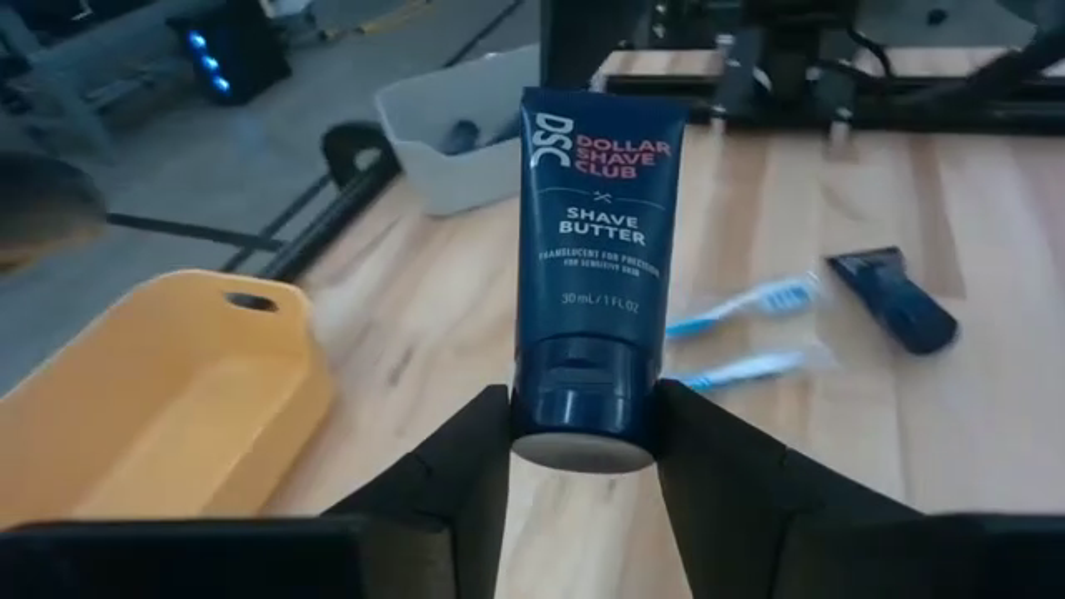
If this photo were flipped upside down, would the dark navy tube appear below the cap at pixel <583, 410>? Yes.
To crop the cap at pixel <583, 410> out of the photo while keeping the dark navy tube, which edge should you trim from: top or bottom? Bottom.
